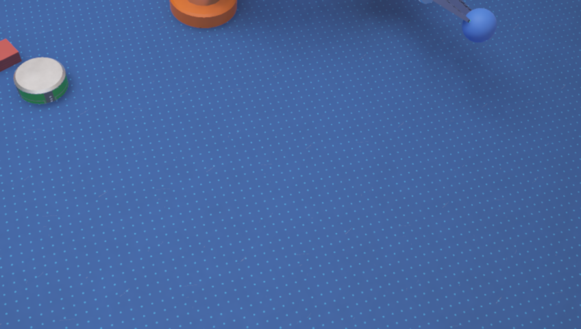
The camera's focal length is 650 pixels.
Question: what depth is the ball at column 479, row 25 at
[cm] A rough figure will do.
Answer: 102 cm

Question: what is distance of the can at column 41, row 80 to the camera
[cm] A rough figure will do.
Answer: 110 cm

Question: From where the camera sits, does the surface at column 205, row 7 lie nearer than the surface at column 136, row 256?
Answer: no

Question: Need depth of the surface at column 318, row 166 from the camera. [cm] A rough figure will do.
Answer: 109 cm

Question: For the log: distance between the can at column 41, row 80 and the ball at column 479, row 25? [cm] A rough figure will do.
Answer: 73 cm

